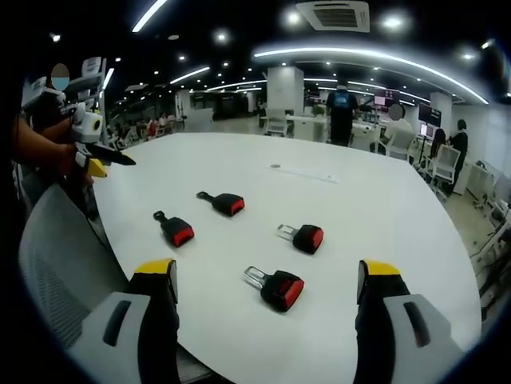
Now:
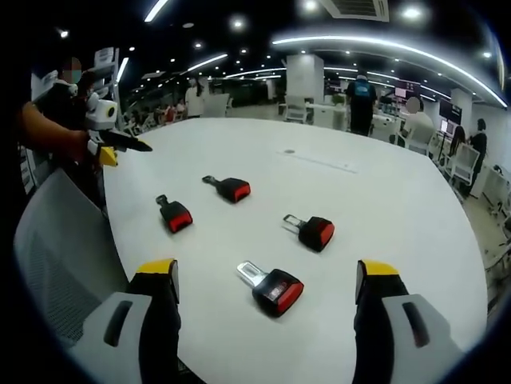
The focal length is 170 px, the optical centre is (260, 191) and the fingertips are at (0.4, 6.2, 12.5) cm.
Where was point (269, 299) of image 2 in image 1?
[277, 296]
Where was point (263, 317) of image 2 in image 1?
[272, 312]
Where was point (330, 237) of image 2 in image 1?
[321, 241]
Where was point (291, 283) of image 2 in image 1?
[294, 281]
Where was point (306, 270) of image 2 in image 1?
[304, 270]
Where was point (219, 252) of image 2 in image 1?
[224, 261]
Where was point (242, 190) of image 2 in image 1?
[237, 205]
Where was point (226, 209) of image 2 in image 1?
[223, 222]
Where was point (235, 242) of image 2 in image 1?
[237, 251]
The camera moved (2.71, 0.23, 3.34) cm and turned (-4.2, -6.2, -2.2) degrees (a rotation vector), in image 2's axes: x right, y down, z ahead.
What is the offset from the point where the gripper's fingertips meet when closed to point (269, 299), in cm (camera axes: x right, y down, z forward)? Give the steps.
Same point in image 1: (277, 296)
Lens distortion: large, but it mostly cancels out here
Without the rotation = (277, 296) rotated by (4.2, 6.2, 2.2) degrees = (291, 282)
Parallax in x = 291 - 269 = 22 px
Pixels from centre = 291 - 260 = 31 px
Depth = (focal length * move right - pixels from centre * move ahead) / parallax = (170 * 2.71 - 31 * 3.34) / 22 = (460.7 - 103.54) / 22 = 357.16 / 22 = 16.2 cm
Right of the camera ~ 1.0 cm
Down from the camera ~ 12.2 cm
Offset = (right, down, depth) - fingertips = (1.0, 12.2, 16.2) - (0.4, 6.2, 12.5) = (0.6, 6.0, 3.7) cm
Is that point where the fingertips would close? no
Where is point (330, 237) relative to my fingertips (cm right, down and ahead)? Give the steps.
Same point in image 1: (321, 241)
Lens distortion: small
Without the rotation = (321, 241) rotated by (4.2, 6.2, 2.2) degrees = (339, 232)
Parallax in x = 339 - 330 = 9 px, too small to triangulate
Estimated depth ~ 25.4 cm
Right of the camera ~ 11.6 cm
Down from the camera ~ 7.5 cm
Offset = (right, down, depth) - fingertips = (11.6, 7.5, 25.4) - (0.4, 6.2, 12.5) = (11.2, 1.3, 12.9) cm
Is that point where the fingertips would close? no
